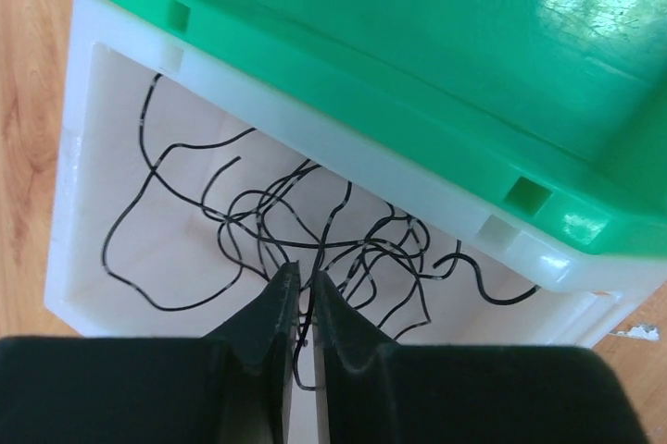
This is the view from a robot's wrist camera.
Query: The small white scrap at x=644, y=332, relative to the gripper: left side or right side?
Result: Right.
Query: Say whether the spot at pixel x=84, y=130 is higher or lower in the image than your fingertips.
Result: Higher.
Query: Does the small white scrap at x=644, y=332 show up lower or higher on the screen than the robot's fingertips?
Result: Lower.
